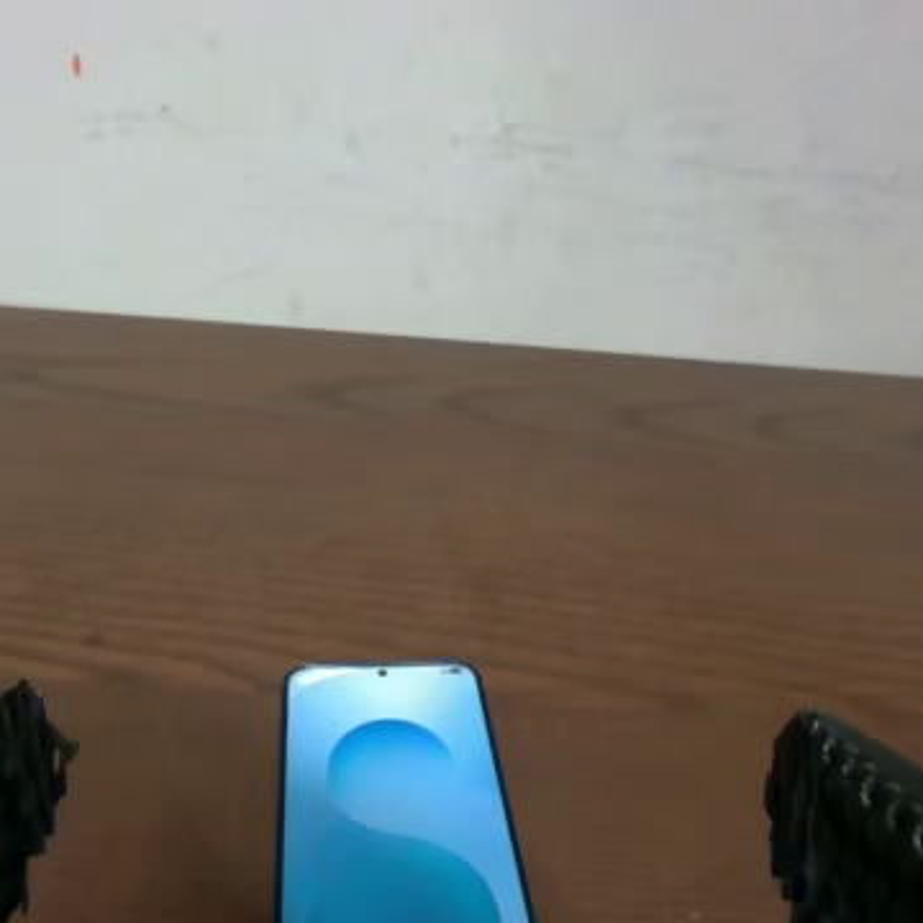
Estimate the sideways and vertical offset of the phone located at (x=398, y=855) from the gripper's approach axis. left 0.4cm / down 14.7cm
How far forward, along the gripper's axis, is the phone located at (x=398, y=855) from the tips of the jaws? ~10.5cm
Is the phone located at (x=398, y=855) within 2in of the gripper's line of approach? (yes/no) no
